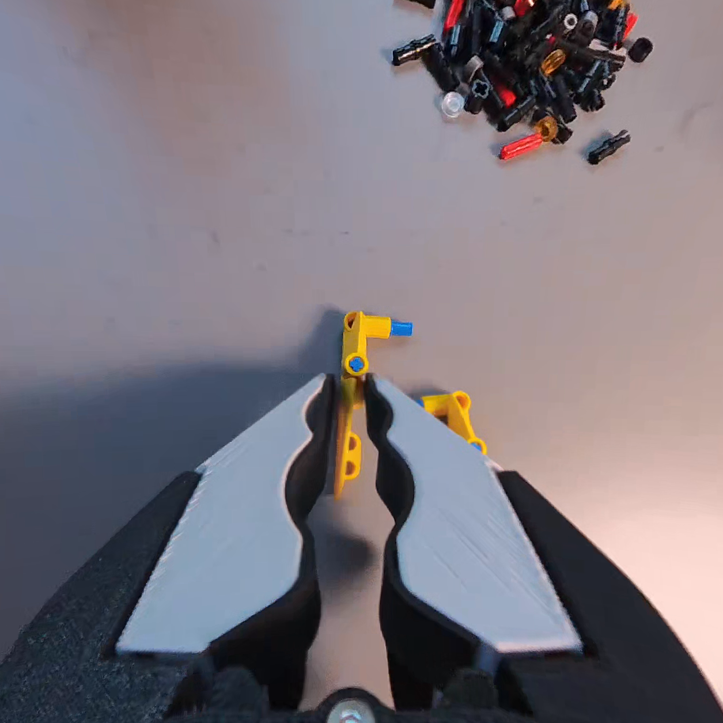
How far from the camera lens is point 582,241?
183 millimetres

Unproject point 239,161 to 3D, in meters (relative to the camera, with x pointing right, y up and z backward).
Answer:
(-0.042, 0.066, -0.173)

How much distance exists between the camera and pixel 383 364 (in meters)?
0.162

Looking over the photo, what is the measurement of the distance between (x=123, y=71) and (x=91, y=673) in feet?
0.618

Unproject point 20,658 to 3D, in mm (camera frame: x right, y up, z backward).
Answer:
(-45, -40, -56)

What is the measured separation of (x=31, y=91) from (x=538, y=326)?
190 millimetres

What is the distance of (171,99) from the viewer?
0.175 meters

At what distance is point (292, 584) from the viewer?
0.220 feet

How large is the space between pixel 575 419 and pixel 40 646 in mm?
164

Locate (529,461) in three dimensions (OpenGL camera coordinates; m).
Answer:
(0.059, -0.037, -0.160)

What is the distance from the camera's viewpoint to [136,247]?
161 mm

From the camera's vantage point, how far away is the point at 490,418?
16.2cm

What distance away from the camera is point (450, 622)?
0.062 m

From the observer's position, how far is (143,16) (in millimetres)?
181

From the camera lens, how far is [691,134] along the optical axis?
20.1 cm
